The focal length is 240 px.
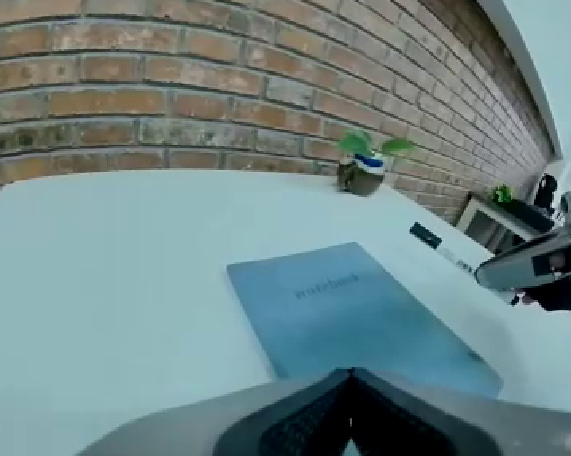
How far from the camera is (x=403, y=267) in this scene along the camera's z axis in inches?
10.84

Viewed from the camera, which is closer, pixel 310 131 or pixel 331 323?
pixel 331 323

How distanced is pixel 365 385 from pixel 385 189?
22.24 inches

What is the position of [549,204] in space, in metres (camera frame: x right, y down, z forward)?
(2.445, -0.308, 1.422)

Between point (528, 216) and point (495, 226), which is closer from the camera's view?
point (528, 216)

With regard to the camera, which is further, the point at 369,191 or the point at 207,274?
the point at 369,191

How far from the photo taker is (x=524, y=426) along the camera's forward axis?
0.03m

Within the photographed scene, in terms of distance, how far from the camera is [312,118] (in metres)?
0.59

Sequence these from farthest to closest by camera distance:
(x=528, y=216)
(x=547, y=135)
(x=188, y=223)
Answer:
(x=547, y=135)
(x=528, y=216)
(x=188, y=223)

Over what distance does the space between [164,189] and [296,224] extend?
0.644 feet

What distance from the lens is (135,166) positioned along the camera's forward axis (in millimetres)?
488

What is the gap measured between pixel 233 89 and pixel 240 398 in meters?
0.55

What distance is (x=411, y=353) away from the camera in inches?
6.00

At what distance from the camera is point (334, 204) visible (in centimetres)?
41.7

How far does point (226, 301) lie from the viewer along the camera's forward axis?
0.19 meters

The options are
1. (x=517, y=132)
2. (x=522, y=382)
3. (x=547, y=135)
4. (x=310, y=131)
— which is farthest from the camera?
(x=547, y=135)

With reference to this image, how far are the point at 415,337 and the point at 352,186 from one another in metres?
0.36

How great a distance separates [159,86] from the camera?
43.2 cm

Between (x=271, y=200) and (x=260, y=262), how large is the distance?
0.539 ft

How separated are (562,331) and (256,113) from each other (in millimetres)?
713

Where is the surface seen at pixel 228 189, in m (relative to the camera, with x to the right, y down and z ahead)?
(-0.089, -0.059, 0.382)

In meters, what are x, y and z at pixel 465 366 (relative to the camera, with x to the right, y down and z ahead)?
(0.141, 0.114, 0.140)

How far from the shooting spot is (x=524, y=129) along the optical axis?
1033 mm
